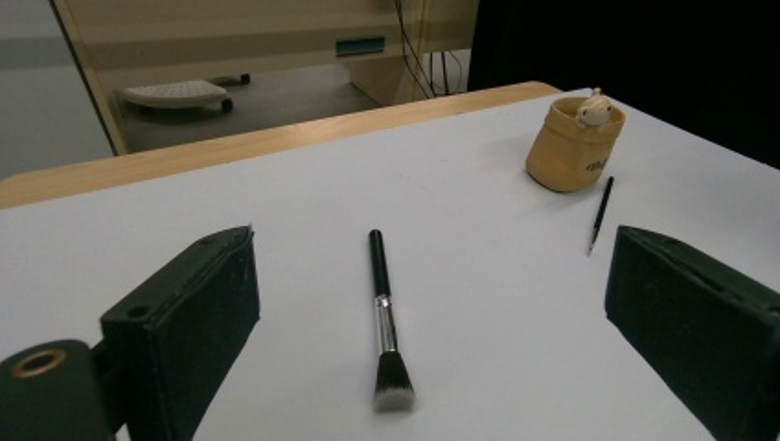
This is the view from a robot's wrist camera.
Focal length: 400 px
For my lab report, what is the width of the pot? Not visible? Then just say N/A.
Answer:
0.071 m
